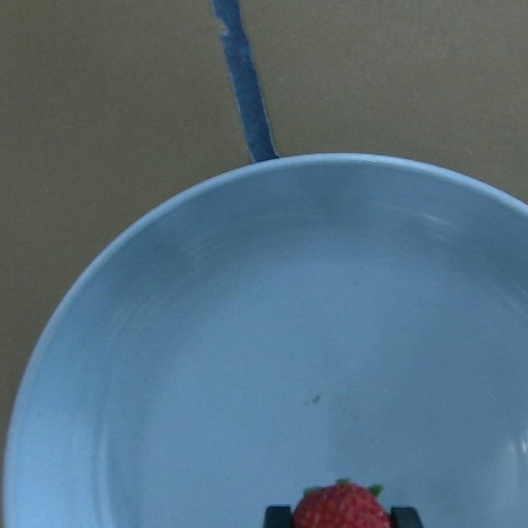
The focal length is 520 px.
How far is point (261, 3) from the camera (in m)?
0.185
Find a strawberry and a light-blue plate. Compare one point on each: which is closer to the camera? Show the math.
Strawberry: pixel (345, 504), depth ≈ 13.2 cm
Light-blue plate: pixel (316, 318), depth ≈ 17.1 cm
Comparison: 13.2 < 17.1
Closer: strawberry
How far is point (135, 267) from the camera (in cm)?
16.4
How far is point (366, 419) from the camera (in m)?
0.168
